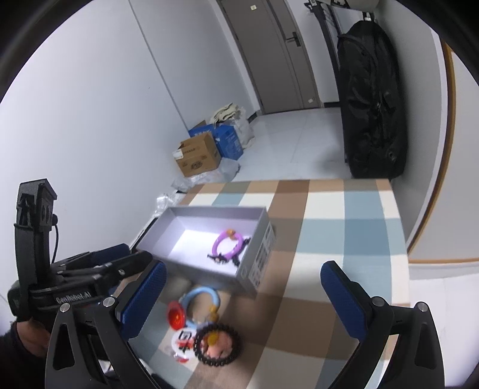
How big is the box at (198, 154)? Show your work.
Physical size ≈ 28.9 cm
Edge pixels: (177, 164), (216, 147)
Size in the image = √((216 − 177)² + (164 − 147)²) = 43 px
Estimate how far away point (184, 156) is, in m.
1.147
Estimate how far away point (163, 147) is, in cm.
113.9
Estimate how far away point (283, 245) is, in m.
0.246
